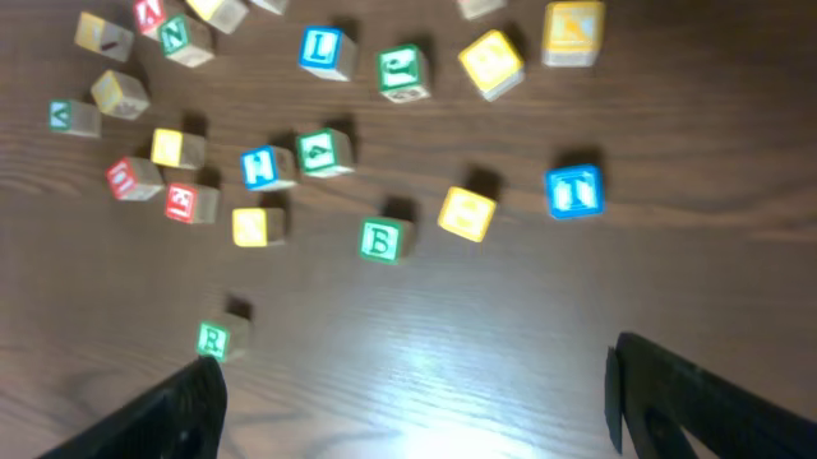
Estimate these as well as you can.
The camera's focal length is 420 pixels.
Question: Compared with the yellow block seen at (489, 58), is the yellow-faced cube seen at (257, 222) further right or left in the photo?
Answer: left

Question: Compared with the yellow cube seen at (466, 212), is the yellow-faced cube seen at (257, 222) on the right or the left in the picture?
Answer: left

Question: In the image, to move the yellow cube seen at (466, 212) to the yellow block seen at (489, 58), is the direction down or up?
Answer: up

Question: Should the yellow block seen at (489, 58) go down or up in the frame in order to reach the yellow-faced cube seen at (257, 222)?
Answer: down

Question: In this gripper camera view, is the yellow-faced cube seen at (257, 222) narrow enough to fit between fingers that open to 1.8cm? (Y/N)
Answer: N

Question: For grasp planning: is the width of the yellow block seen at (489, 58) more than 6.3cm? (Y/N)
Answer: N

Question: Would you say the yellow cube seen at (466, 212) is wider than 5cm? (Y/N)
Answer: N

